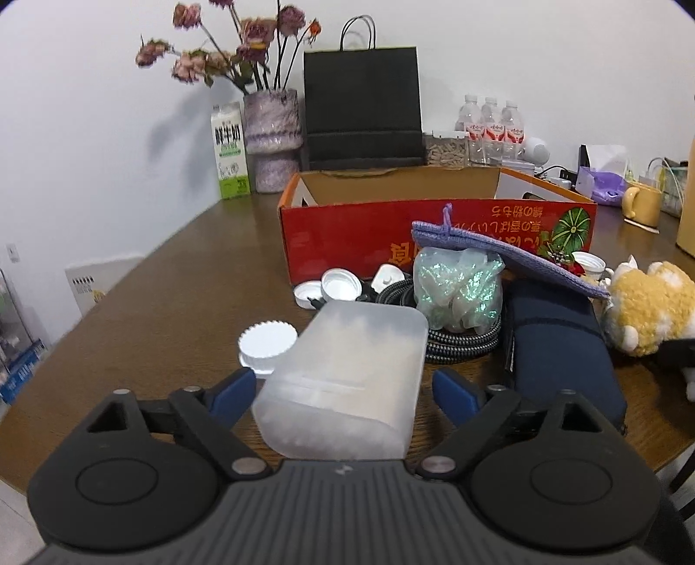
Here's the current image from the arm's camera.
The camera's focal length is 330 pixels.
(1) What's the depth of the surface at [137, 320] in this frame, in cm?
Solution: ~26.0 centimeters.
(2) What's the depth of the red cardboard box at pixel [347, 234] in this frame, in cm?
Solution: ~26.7 centimeters.
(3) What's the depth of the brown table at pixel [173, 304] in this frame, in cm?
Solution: ~28.1 centimeters.
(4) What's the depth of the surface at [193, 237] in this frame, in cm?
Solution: ~46.7 centimeters.
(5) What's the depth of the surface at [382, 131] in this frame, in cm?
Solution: ~65.3 centimeters.
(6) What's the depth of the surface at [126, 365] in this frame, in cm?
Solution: ~20.5 centimeters.
